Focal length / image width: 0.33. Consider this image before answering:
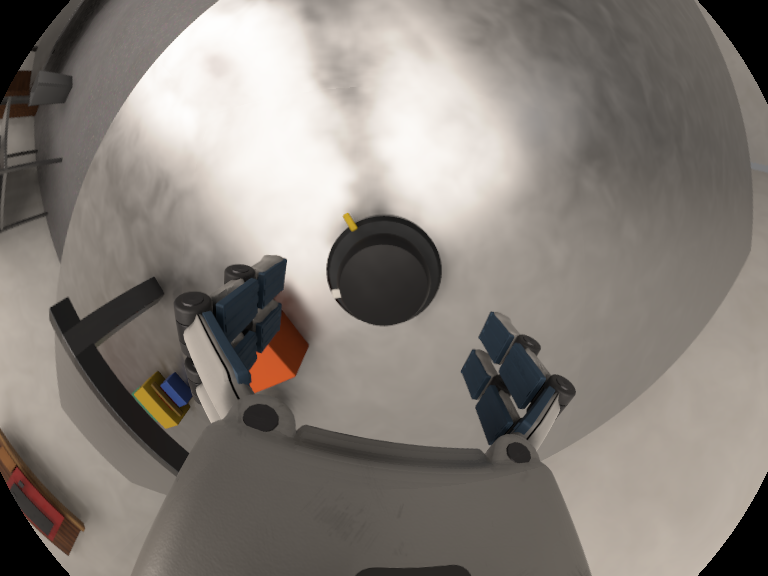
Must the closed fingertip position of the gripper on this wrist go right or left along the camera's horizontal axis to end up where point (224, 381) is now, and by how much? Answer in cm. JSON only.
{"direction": "left", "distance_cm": 3.9}

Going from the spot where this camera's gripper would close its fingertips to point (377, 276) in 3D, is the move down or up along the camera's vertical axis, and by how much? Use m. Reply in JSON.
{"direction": "up", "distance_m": 0.028}

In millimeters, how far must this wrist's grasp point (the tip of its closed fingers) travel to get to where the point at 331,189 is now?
133

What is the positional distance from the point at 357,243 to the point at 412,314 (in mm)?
72

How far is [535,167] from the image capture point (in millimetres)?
198

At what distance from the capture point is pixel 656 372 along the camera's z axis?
31.6 cm

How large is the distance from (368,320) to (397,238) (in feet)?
0.229

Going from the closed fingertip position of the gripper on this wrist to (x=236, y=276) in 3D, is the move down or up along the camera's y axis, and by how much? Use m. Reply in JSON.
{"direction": "up", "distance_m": 0.025}

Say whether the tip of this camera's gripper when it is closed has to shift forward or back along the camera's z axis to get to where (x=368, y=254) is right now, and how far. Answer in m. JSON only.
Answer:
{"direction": "forward", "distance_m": 0.039}

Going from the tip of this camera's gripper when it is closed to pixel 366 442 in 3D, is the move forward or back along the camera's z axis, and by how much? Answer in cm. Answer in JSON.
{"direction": "back", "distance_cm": 9.7}

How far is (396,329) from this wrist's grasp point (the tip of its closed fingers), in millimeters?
120

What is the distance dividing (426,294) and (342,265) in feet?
0.227

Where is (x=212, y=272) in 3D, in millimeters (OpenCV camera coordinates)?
(-192, -17, 243)

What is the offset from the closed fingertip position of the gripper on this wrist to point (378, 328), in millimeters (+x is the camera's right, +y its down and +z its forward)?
(-5, 22, 117)

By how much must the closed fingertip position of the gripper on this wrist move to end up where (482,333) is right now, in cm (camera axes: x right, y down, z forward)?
(6.0, 0.8, -0.2)

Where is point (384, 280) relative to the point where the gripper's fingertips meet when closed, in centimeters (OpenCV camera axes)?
(0.1, -2.5, 4.2)

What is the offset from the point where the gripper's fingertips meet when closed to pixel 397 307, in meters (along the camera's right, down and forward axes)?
(0.011, -0.004, 0.052)

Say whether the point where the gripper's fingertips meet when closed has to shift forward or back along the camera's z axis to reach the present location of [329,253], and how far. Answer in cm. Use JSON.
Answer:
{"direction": "forward", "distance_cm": 7.2}

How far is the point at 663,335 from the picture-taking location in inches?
10.93

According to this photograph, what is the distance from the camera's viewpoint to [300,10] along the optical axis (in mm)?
137
